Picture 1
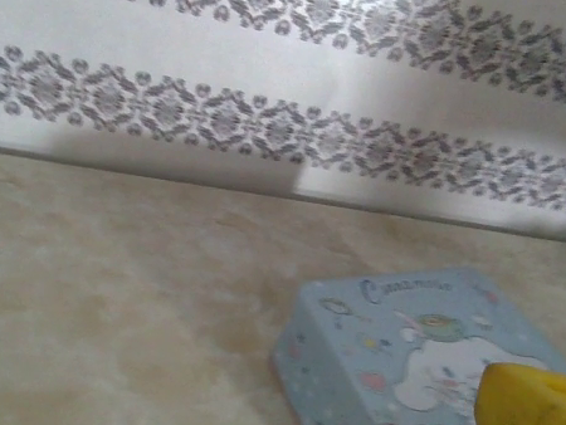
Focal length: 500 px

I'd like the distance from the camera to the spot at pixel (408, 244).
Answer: About 565mm
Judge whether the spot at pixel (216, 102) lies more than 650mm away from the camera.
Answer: No
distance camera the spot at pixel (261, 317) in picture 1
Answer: About 405mm
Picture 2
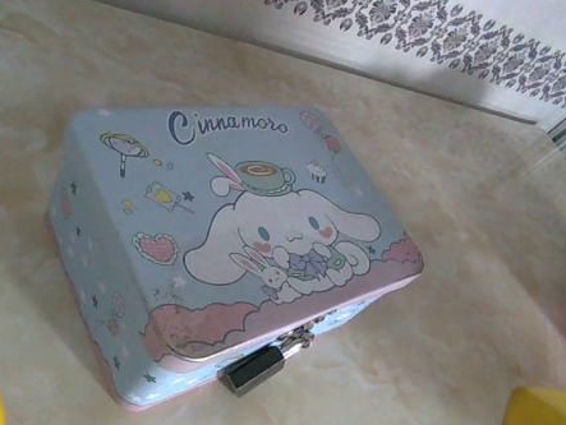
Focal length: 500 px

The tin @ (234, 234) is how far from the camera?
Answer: About 232mm
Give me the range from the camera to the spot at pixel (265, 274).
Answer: About 227mm
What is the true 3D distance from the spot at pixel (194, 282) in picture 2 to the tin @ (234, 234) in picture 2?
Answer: About 36mm
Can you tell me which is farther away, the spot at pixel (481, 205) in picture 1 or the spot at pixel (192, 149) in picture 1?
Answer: The spot at pixel (481, 205) in picture 1
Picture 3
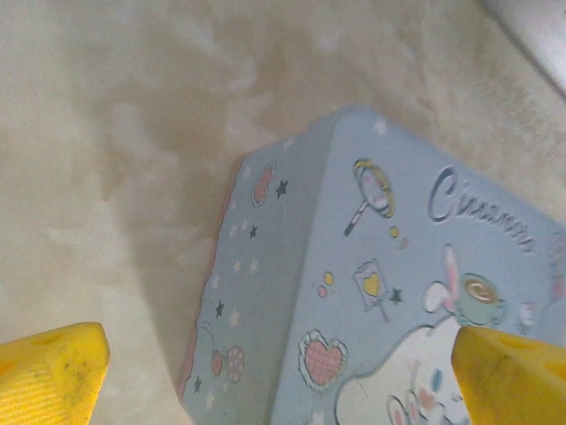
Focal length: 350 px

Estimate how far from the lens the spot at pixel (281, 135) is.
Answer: About 184mm
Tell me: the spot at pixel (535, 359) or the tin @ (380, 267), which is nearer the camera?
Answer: The spot at pixel (535, 359)
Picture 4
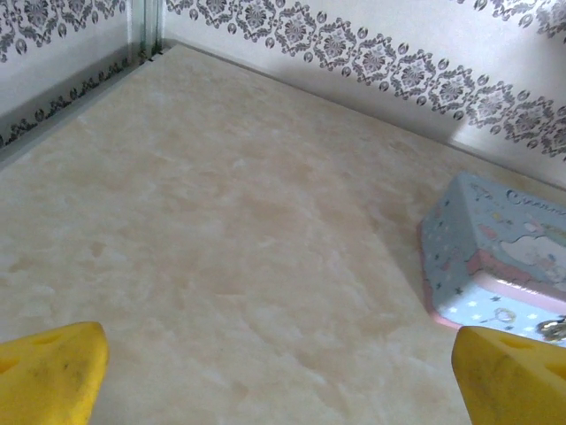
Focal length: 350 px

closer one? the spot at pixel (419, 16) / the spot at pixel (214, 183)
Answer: The spot at pixel (214, 183)
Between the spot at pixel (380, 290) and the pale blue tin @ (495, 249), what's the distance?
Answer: About 97mm
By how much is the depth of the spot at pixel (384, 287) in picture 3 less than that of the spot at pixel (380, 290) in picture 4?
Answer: 193mm
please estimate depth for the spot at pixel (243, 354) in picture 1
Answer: About 370mm
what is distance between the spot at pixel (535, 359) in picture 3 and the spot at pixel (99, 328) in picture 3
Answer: About 103mm
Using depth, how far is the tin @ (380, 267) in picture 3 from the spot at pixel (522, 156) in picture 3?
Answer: About 289mm
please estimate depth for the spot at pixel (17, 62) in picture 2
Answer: About 326mm
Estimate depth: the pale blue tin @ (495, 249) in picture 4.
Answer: About 268mm
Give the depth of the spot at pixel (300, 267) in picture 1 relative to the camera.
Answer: About 474mm
